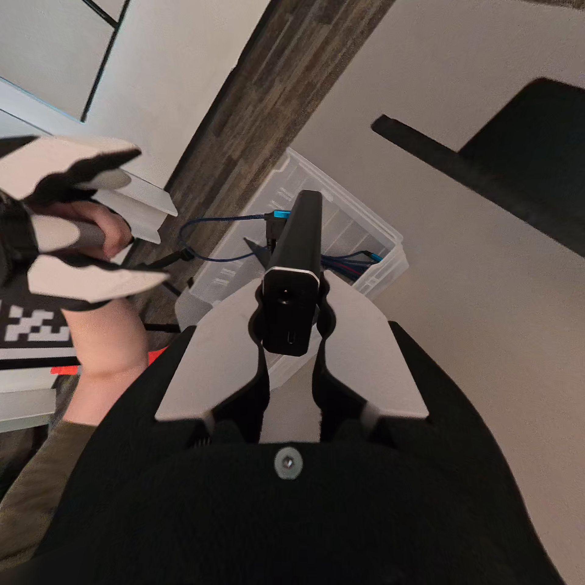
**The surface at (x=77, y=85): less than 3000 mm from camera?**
yes

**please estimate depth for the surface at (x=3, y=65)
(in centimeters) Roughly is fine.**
157 cm

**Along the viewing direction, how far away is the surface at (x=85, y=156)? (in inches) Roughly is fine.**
6 in

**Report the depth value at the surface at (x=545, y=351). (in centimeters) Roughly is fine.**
23 cm

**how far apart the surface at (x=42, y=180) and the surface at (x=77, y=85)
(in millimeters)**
2568 mm

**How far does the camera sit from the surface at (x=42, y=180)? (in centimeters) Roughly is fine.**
15 cm

